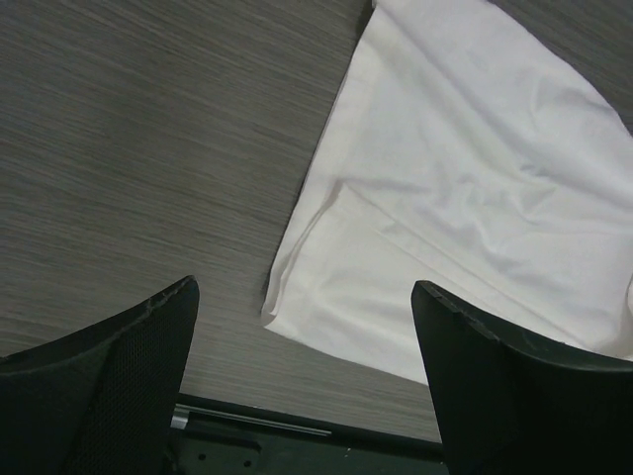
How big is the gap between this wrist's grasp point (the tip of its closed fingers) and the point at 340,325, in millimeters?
208

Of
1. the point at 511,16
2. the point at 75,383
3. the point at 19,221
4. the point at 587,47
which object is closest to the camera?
the point at 75,383

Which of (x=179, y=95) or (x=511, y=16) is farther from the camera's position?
(x=511, y=16)

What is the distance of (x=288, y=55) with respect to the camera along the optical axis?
1.000ft

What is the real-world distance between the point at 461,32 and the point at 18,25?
1.111 feet

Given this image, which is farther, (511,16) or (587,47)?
(587,47)

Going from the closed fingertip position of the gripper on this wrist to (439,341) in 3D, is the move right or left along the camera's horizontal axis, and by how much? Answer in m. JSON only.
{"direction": "right", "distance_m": 0.041}

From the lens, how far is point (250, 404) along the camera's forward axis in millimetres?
340

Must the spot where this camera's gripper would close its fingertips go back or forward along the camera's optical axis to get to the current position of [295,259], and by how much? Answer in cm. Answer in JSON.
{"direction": "forward", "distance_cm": 18.0}

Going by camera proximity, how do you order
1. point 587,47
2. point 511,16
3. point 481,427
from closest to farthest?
point 481,427
point 511,16
point 587,47

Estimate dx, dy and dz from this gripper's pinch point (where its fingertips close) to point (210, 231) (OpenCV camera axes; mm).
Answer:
(-82, -25, 161)

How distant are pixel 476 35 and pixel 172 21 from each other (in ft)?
0.833

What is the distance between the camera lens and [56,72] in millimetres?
270

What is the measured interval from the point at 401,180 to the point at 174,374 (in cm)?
26.7

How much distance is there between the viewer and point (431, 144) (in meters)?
0.344

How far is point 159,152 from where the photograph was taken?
293 millimetres

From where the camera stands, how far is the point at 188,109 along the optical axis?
0.293m

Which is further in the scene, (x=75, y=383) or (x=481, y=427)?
(x=481, y=427)

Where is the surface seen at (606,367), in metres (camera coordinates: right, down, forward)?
(0.048, 0.021, 0.063)

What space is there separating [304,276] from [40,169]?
0.213m

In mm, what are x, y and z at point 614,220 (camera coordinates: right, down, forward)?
(312, -20, 403)

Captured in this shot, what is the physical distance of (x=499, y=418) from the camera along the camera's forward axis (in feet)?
0.273

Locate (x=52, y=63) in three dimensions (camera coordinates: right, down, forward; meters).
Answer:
(-0.185, -0.123, 0.268)

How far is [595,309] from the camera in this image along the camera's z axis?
1.361 ft

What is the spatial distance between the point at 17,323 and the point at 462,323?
0.323 meters

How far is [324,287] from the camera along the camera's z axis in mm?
338

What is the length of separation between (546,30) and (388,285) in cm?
27.8
